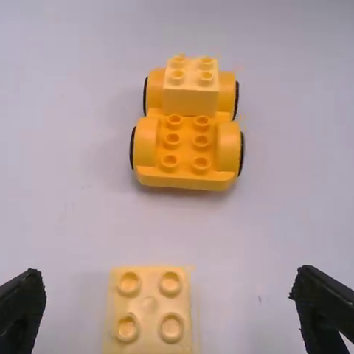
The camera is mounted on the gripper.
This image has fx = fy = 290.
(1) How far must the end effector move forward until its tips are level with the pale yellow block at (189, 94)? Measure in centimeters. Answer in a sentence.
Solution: Depth-wise, along the approach, the pale yellow block at (189, 94) lies in front of the fingers by 9.8 centimeters.
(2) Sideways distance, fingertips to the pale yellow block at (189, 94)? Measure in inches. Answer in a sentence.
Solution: I need to move sideways to line up with the pale yellow block at (189, 94), and the move is 0.5 inches to the right.
